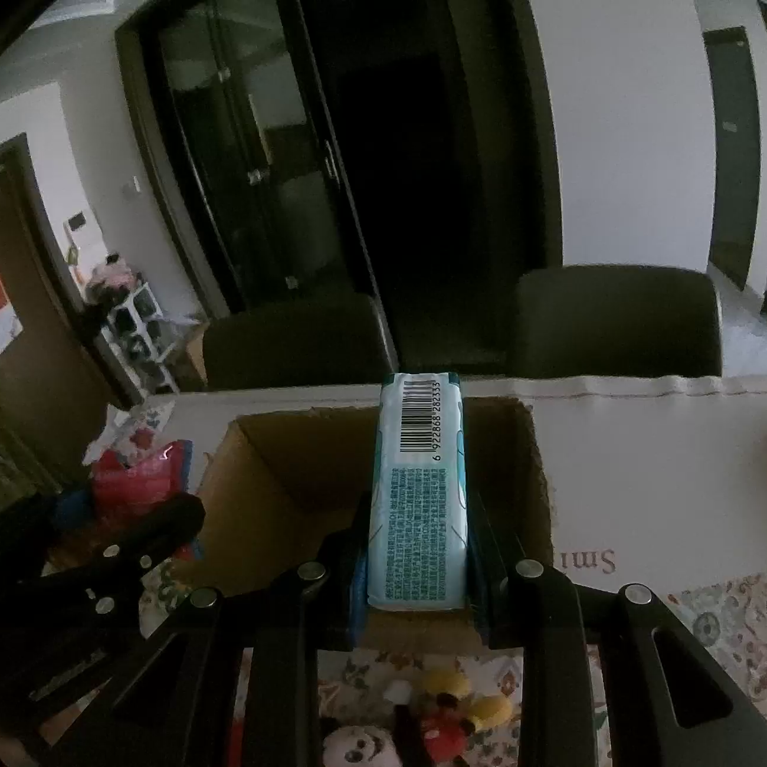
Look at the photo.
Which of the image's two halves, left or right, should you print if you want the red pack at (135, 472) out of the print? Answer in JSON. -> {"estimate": "right"}
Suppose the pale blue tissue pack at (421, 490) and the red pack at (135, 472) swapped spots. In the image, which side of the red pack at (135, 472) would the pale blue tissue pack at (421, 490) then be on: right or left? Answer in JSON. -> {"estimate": "left"}
